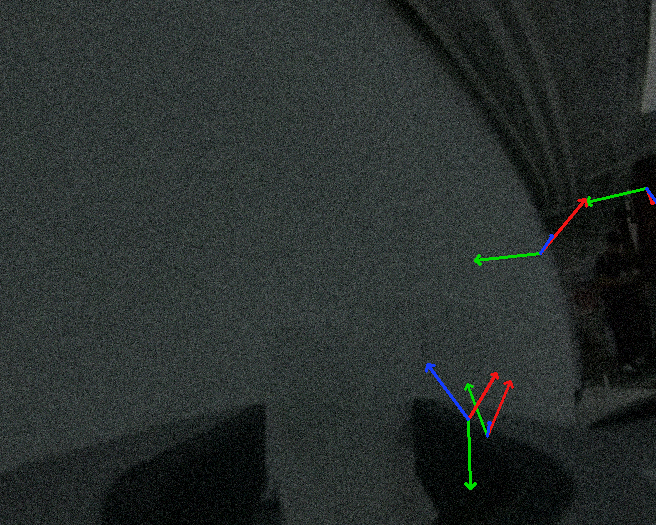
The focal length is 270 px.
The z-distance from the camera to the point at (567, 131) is 178 centimetres.
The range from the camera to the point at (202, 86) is 19 centimetres.
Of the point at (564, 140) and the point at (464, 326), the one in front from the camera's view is the point at (464, 326).
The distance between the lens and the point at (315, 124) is 28 centimetres.
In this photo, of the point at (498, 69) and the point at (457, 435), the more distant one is the point at (498, 69).
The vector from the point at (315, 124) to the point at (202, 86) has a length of 13 centimetres.
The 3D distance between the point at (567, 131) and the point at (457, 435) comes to 290 centimetres.
